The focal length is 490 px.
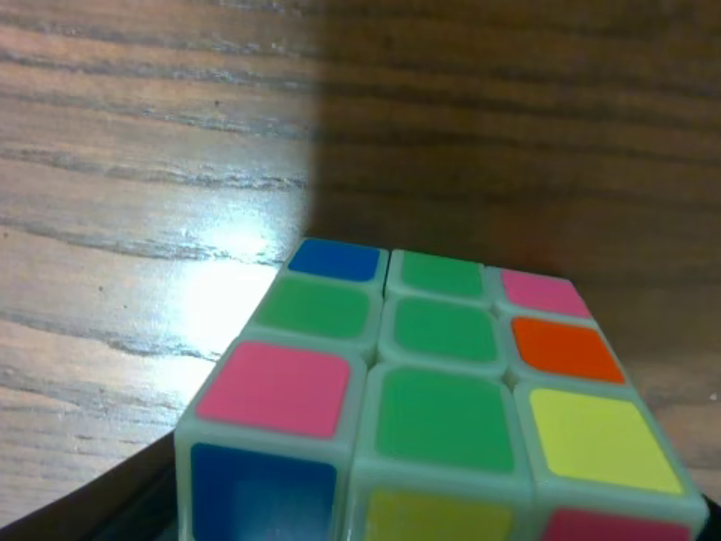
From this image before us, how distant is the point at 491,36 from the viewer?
0.265 ft

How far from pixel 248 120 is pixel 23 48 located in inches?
1.64

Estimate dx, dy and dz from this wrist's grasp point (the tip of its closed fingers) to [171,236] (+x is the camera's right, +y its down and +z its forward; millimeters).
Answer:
(-46, -41, 10)

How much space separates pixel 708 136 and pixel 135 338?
0.13m

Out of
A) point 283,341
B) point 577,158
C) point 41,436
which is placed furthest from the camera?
point 41,436

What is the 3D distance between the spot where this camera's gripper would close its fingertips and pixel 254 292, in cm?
4.4

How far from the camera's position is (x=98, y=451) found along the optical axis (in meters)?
0.14

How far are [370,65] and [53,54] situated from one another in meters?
0.06

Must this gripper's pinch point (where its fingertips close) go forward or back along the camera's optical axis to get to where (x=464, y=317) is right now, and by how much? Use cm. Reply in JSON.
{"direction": "back", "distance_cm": 1.8}

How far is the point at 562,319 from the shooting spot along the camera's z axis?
0.261 ft

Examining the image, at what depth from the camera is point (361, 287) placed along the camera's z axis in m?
0.08

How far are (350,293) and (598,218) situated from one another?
51mm

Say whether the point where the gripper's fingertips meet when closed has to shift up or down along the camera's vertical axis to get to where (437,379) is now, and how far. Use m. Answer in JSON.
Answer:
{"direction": "up", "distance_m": 0.020}

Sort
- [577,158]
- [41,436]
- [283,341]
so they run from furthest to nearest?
[41,436]
[577,158]
[283,341]

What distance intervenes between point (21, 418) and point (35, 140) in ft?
0.25

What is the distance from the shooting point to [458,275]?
91 millimetres

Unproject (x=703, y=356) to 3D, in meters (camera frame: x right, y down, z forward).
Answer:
(0.075, 0.019, 0.100)

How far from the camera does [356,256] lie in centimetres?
9.4

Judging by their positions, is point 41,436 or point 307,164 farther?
point 41,436

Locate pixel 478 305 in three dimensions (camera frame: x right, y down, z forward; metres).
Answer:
(0.020, 0.006, 0.081)

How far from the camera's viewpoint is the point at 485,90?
0.09 metres

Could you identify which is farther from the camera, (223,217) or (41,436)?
(41,436)

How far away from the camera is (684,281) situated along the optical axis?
0.09 metres

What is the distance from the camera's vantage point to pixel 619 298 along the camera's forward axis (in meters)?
0.10

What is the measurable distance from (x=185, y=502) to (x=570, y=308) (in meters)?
0.07

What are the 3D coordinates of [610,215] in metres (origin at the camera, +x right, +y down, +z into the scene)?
(0.049, -0.011, 0.091)

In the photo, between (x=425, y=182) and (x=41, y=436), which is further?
(x=41, y=436)
